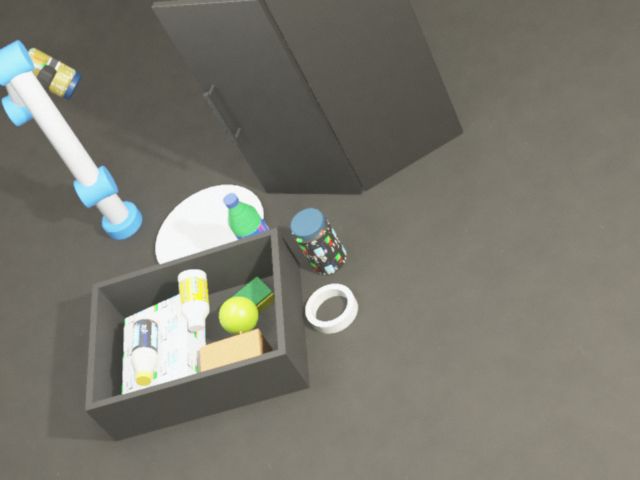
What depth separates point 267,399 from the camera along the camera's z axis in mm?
2326

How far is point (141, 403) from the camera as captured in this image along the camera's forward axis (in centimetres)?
230.5

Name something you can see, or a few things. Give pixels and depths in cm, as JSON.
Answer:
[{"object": "bottle", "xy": [144, 347], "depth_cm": 233.9}]

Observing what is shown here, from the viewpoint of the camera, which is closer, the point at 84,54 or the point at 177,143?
the point at 177,143

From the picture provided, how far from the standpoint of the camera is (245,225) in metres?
2.418

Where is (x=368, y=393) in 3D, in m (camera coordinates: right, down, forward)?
(0.087, 0.277, 2.253)

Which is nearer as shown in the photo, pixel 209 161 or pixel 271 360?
pixel 271 360

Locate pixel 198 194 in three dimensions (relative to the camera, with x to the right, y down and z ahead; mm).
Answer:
(-263, -99, 2709)

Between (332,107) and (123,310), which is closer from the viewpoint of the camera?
(332,107)

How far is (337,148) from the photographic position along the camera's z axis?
2.447 m

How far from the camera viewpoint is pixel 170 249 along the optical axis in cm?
264.4

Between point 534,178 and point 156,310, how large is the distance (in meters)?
0.782

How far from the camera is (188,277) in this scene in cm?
239.2

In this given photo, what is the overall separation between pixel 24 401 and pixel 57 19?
4.007 feet

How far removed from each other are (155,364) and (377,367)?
417mm

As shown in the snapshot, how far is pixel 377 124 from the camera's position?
8.042 ft

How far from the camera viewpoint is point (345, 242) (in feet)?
8.176

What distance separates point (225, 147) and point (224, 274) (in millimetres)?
409
